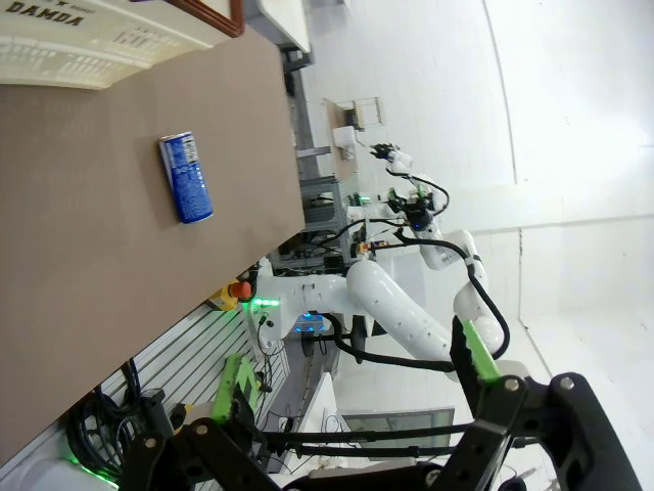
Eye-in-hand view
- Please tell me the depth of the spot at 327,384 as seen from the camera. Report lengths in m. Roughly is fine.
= 1.35
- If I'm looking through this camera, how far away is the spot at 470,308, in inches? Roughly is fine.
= 40
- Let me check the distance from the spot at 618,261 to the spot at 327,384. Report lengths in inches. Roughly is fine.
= 179
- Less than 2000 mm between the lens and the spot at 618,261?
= no
